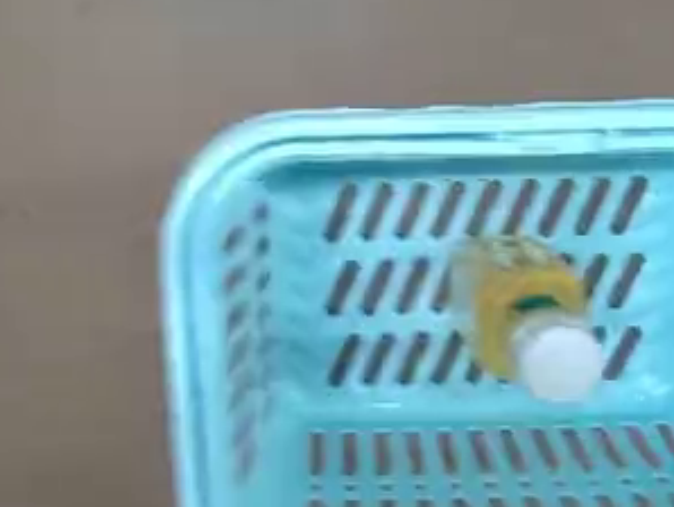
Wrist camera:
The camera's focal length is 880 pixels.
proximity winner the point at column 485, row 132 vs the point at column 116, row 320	The point at column 485, row 132
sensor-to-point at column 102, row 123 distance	52.5 cm
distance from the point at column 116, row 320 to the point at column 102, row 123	12.3 cm
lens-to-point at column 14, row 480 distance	57.4 cm
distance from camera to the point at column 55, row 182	53.3 cm
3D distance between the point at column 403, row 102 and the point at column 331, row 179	6.3 cm
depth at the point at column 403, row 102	52.4 cm
